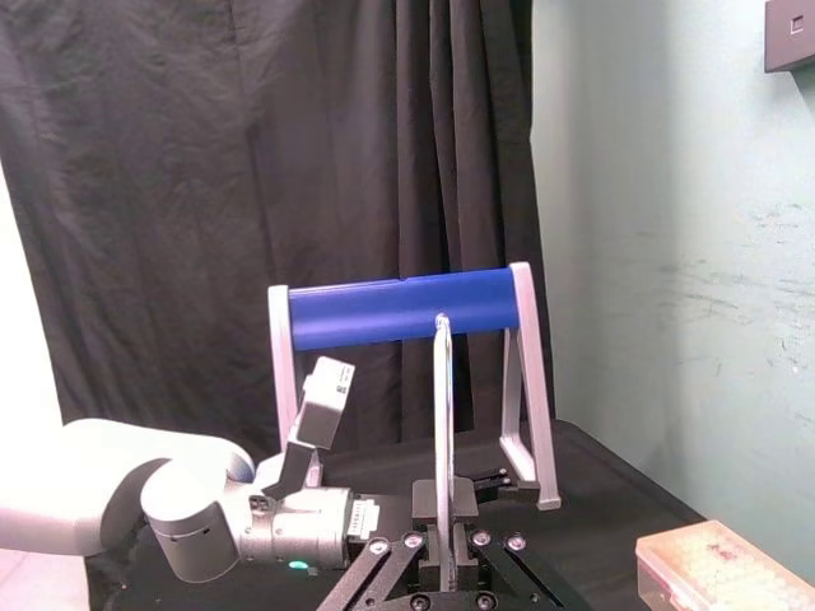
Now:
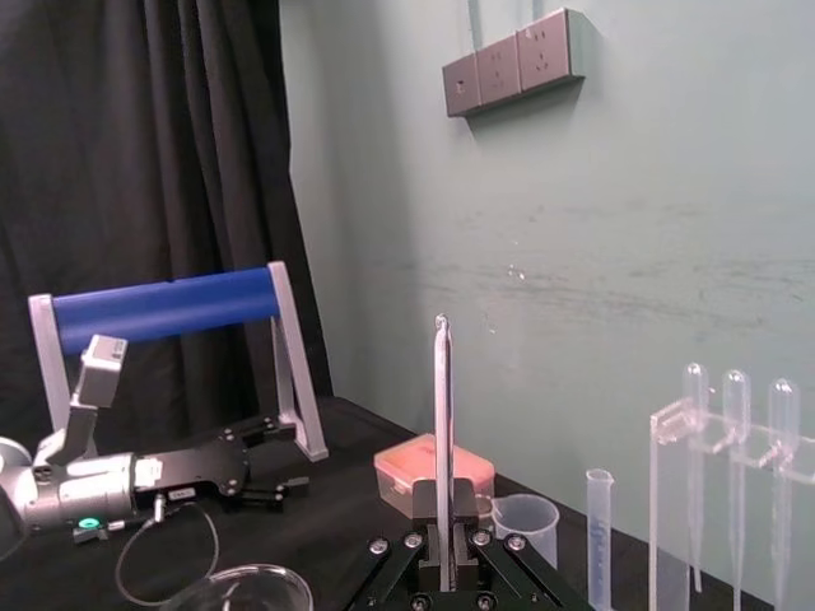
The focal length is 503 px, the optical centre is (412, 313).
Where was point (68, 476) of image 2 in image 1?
[282, 509]
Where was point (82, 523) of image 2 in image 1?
[292, 564]
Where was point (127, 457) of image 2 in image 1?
[344, 494]
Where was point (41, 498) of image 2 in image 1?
[255, 528]
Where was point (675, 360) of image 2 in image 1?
out of view
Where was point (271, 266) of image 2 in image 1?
[514, 268]
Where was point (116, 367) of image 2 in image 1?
[339, 405]
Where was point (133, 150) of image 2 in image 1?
[373, 135]
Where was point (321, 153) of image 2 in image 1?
[564, 132]
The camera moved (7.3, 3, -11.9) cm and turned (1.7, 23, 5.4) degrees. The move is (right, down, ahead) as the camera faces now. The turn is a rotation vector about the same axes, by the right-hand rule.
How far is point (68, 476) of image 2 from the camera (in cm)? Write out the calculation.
Same point in image 1: (282, 509)
Lens distortion: small
Without the rotation = (282, 509) rotated by (-1.7, -23, -5.4) degrees = (49, 595)
Parallax in y = 595 - 476 = 119 px
Pixels from centre = 595 - 313 = 282 px
Depth = (focal length * move down - pixels from centre * move ahead) / parallax = (503 * 3 - 282 * (-11.9)) / 119 = (1509 - (-3355.8)) / 119 = 4864.8 / 119 = 40.9 cm
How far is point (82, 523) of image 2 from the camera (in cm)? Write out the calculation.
Same point in image 1: (292, 564)
Lens distortion: small
Without the rotation = (292, 564) rotated by (-1.7, -23, -5.4) degrees = (70, 659)
Parallax in y = 659 - 523 = 136 px
Pixels from centre = 659 - 313 = 346 px
Depth = (focal length * move down - pixels from centre * move ahead) / parallax = (503 * 3 - 346 * (-11.9)) / 136 = (1509 - (-4117.4)) / 136 = 5626.4 / 136 = 41.4 cm
